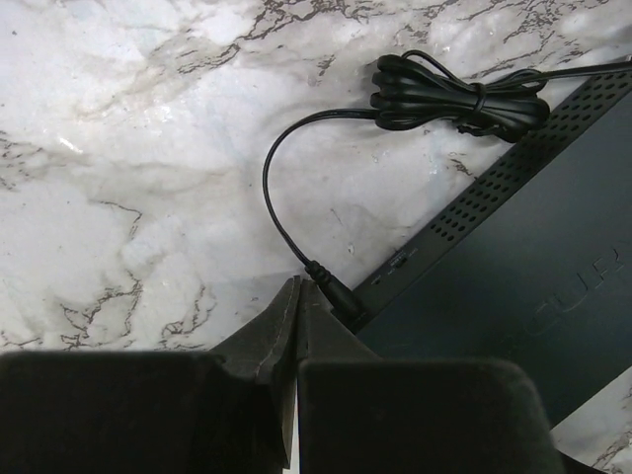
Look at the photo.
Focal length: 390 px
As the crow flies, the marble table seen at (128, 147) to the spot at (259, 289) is 69 millimetres.
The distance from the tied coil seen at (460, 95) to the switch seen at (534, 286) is 73 millimetres.
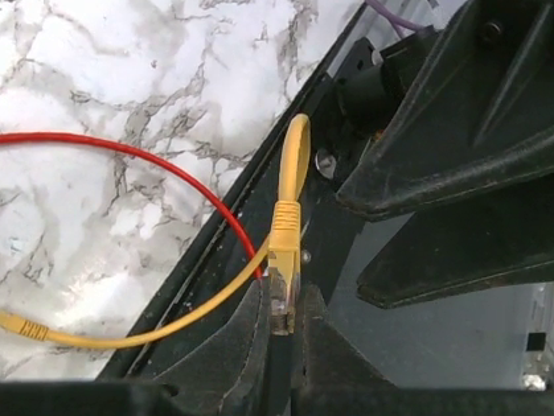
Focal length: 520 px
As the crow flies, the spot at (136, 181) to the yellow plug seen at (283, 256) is 246 millimetres.
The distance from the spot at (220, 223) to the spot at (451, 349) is 348 millimetres.
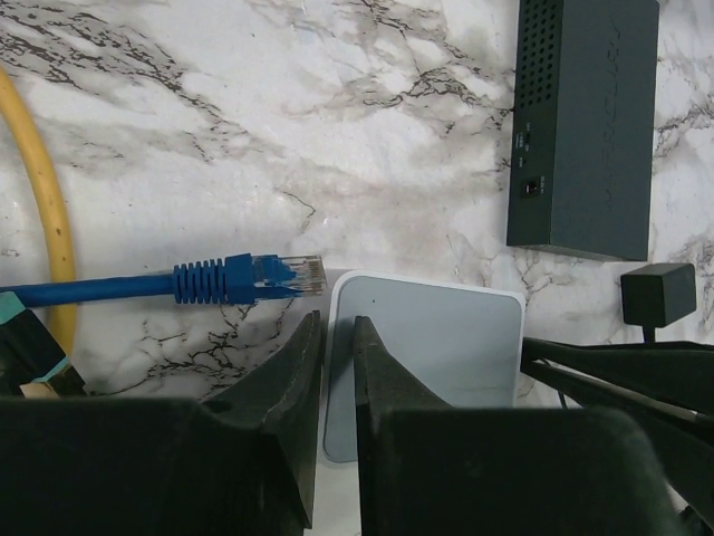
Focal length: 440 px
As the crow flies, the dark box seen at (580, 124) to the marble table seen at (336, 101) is 131 millimetres.
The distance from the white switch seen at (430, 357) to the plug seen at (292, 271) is 73 millimetres.
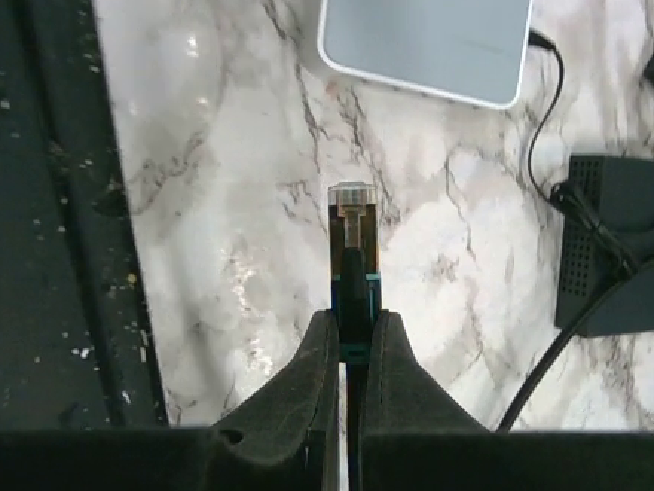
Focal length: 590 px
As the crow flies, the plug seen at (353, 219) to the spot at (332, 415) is 61 millimetres.
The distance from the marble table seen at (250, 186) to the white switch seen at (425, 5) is 108 millimetres.
